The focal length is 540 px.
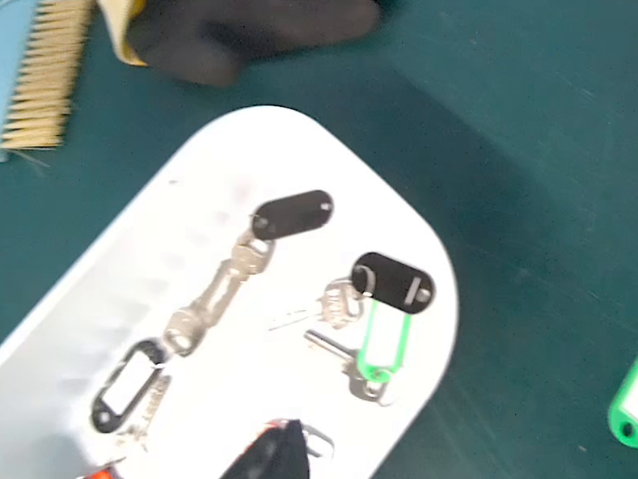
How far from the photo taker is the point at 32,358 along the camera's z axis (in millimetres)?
312

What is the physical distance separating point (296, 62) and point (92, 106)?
146 millimetres

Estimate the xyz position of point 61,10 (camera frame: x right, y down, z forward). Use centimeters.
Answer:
(-17.8, -15.8, 44.1)

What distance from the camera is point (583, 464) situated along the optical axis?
0.824 ft

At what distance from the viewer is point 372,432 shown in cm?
29.1

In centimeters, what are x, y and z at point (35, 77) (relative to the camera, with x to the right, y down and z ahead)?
(-18.7, -10.9, 43.2)

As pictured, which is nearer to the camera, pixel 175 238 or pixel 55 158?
pixel 175 238

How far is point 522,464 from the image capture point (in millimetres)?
263

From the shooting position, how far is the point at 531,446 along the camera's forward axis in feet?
0.86

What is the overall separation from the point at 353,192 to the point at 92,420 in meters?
0.19

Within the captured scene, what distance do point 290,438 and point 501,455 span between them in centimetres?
20.4

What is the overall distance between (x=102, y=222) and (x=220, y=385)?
131 millimetres

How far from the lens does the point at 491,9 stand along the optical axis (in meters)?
0.32

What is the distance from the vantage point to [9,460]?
331 mm

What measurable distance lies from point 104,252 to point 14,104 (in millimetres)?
197

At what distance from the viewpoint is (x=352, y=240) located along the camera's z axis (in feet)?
1.03

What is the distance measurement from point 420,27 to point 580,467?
0.819 feet

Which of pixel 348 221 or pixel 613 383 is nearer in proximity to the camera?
pixel 613 383

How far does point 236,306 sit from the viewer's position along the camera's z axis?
1.108 ft

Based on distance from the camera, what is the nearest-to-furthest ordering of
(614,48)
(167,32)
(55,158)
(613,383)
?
(613,383) < (614,48) < (167,32) < (55,158)

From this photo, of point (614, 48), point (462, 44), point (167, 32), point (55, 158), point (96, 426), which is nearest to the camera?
point (614, 48)

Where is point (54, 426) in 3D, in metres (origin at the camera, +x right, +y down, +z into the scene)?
(-0.127, 0.085, 0.341)

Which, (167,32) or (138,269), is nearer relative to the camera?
(138,269)
